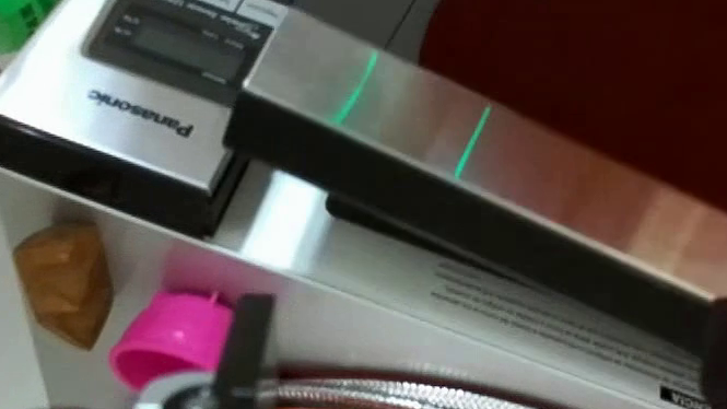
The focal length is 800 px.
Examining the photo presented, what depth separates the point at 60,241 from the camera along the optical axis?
0.295 metres

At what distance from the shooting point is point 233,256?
11.62 inches

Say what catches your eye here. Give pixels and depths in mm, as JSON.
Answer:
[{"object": "microwave", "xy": [352, 315], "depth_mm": 303}]

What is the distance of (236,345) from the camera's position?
0.133 m

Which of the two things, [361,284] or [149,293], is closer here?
[361,284]

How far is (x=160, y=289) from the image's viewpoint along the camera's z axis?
32.8 centimetres

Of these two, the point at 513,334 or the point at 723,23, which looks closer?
the point at 513,334

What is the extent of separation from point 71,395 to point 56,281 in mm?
144

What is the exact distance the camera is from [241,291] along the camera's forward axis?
1.023 feet

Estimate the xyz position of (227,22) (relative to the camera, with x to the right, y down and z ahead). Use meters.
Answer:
(-0.055, -0.074, 0.326)

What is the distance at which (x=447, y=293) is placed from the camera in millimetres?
302

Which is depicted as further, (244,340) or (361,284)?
(361,284)

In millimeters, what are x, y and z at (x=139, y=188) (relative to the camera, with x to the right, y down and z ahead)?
(-79, -6, 282)

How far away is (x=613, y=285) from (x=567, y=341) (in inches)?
2.55

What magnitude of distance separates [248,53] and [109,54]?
5.3 centimetres

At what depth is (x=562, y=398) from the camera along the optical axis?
1.007 feet

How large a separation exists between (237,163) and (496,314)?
0.112 m

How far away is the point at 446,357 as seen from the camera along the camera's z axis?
1.007 feet
